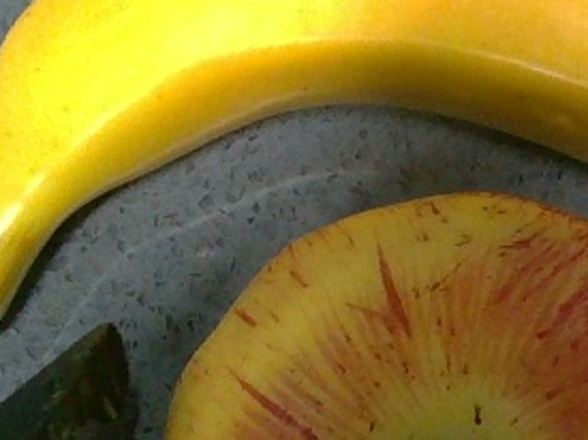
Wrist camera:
distance camera the spot at pixel [484, 259]
Answer in a sentence.
Answer: From the lens, the spot at pixel [484, 259] is about 85 millimetres away.
Who's farther from the camera here, the spot at pixel [11, 103] or the spot at pixel [552, 33]? Answer in a sentence.
Answer: Comparing the spot at pixel [11, 103] with the spot at pixel [552, 33], the object at greater depth is the spot at pixel [11, 103].
Would you say the spot at pixel [45, 415] is behind the spot at pixel [437, 105], depth-wise, from the camera's view?
Answer: No.
What's the range from the camera to the spot at pixel [398, 105]? Answer in a sentence.
Answer: In this image, the depth of the spot at pixel [398, 105] is roughly 144 millimetres.
What's the z-distance of the spot at pixel [257, 210] from the camera? Answer in a sentence.
Answer: The camera depth at the spot at pixel [257, 210] is 158 millimetres.
